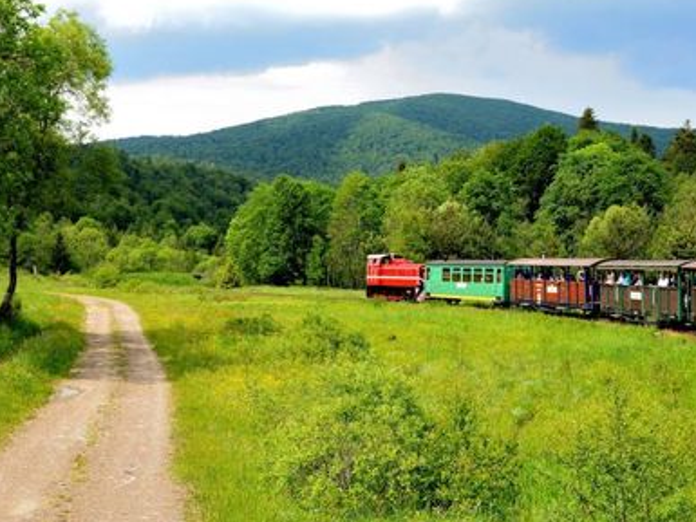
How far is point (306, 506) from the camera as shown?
1167 cm

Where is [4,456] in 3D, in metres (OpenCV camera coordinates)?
(-5.12, 2.93, 15.16)

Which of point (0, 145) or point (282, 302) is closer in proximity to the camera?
point (0, 145)

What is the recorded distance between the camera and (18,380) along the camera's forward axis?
22.2m

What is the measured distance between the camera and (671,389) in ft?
66.4

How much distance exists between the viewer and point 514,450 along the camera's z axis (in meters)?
13.1

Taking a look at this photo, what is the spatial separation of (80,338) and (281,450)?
2208 centimetres

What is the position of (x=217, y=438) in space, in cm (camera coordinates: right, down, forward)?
(-211, 290, 1622)

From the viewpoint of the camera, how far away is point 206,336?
34.9m

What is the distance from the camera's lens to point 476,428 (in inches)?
534

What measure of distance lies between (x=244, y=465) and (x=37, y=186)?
23.6 m

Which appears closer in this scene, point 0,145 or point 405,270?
point 0,145

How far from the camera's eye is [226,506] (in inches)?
450

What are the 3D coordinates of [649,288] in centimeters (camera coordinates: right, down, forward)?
(1179, 106, 3734)

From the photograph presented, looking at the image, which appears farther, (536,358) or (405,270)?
(405,270)

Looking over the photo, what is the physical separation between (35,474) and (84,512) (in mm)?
2545

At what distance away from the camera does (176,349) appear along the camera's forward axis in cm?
3114

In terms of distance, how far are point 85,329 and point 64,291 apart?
37.0 metres

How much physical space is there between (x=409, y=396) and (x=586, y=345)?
52.9 ft

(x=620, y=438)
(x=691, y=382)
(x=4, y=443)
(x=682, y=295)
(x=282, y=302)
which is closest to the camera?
(x=620, y=438)

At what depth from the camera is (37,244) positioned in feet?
128

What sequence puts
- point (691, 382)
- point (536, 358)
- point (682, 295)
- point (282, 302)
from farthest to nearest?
1. point (282, 302)
2. point (682, 295)
3. point (536, 358)
4. point (691, 382)

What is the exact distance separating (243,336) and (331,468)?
21.8 metres
